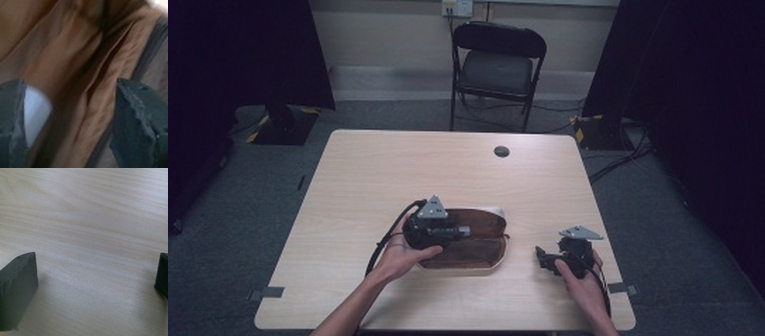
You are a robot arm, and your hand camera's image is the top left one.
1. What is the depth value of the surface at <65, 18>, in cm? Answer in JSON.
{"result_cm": 20}
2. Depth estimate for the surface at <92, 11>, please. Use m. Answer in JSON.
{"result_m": 0.21}
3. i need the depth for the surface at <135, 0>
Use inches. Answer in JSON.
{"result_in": 8}
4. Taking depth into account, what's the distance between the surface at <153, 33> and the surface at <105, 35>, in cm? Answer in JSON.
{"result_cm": 4}
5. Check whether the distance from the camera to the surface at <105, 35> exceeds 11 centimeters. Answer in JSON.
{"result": true}
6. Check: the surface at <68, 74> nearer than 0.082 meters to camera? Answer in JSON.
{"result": false}
